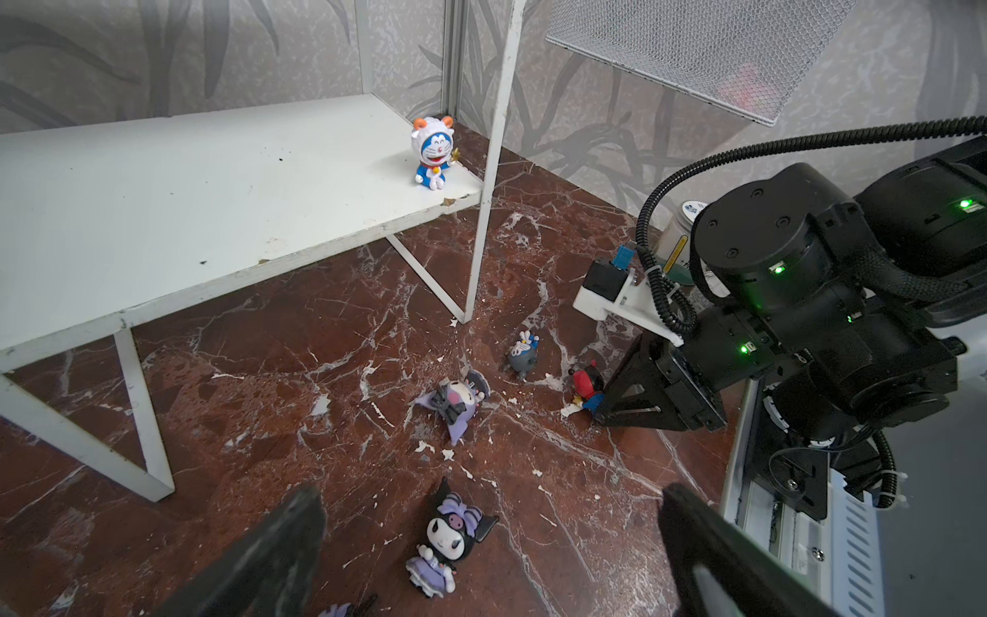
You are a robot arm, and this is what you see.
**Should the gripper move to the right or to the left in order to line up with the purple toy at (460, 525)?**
left

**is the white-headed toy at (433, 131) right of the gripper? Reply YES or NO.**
NO

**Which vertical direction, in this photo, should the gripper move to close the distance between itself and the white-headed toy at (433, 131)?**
up

